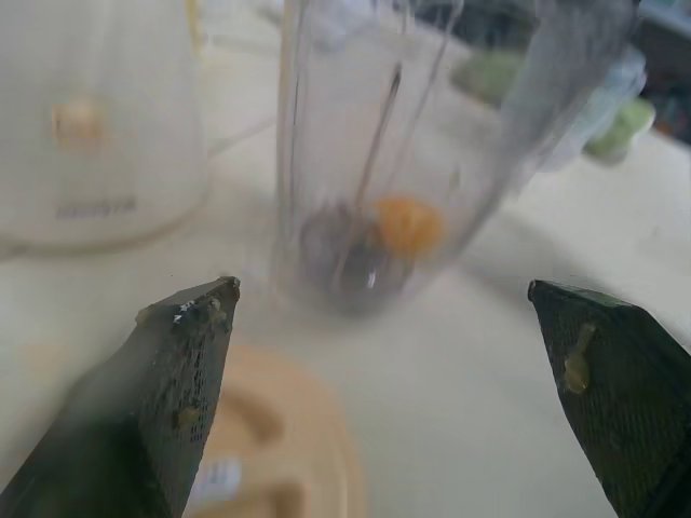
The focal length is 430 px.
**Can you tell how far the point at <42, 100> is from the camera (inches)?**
7.2in.

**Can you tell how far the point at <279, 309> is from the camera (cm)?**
24.3cm.

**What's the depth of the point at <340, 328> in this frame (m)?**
0.242m.

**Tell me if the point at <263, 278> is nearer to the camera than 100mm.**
No.

